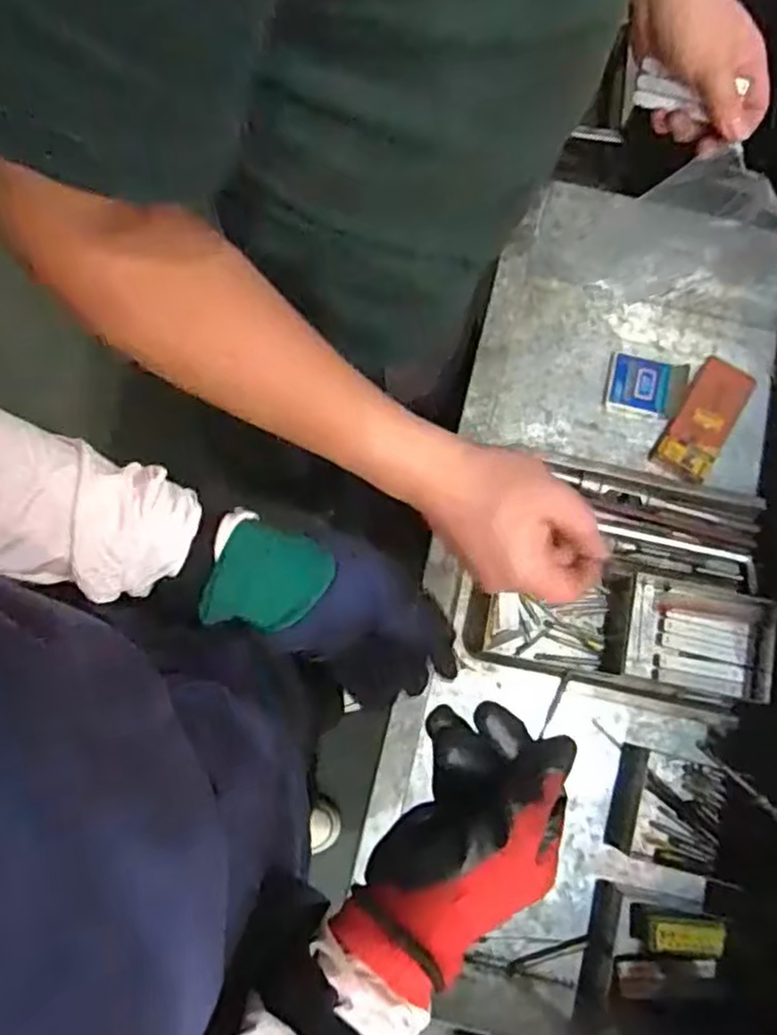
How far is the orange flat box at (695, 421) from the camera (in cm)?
82.7
